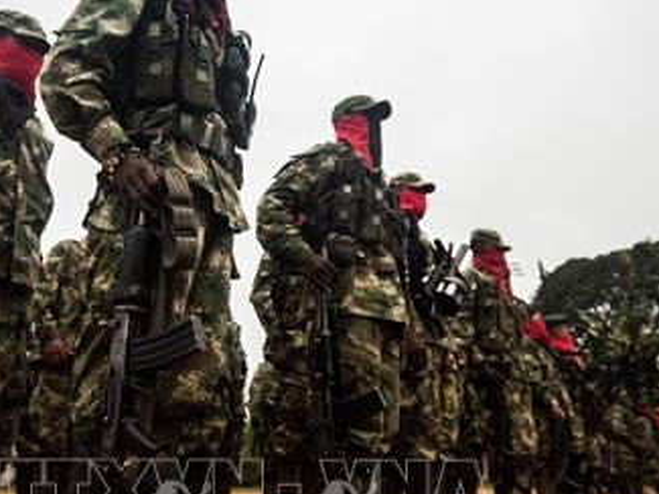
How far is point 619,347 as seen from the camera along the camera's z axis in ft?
64.1

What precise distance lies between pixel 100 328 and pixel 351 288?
227 cm

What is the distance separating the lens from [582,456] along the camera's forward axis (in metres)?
10.4

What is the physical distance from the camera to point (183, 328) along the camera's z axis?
8.68 feet

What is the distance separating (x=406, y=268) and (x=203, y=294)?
128 inches

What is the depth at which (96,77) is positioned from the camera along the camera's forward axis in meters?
3.00

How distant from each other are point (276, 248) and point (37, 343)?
313 cm

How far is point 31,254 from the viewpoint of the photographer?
3.92 meters

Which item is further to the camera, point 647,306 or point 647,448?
point 647,306

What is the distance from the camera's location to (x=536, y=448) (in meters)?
8.15

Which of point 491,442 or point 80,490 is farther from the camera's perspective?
point 491,442

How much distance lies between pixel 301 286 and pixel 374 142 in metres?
1.52

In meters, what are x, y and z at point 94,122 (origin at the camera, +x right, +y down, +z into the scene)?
(-0.92, -0.49, 2.90)

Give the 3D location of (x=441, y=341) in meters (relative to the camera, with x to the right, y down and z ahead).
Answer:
(0.97, 0.83, 7.01)

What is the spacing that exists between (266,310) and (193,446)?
4642 mm

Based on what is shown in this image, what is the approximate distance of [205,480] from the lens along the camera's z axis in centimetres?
334

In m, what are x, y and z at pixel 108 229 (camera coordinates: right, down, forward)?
(-0.90, -0.07, 3.04)

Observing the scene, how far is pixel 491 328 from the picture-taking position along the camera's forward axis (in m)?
8.13

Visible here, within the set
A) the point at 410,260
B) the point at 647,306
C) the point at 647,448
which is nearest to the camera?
the point at 410,260

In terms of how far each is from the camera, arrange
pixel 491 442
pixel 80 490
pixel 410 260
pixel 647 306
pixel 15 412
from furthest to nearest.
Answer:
1. pixel 647 306
2. pixel 491 442
3. pixel 410 260
4. pixel 15 412
5. pixel 80 490

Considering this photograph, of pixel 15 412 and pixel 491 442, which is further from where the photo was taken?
pixel 491 442

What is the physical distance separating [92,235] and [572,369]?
381 inches

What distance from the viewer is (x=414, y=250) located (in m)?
6.44
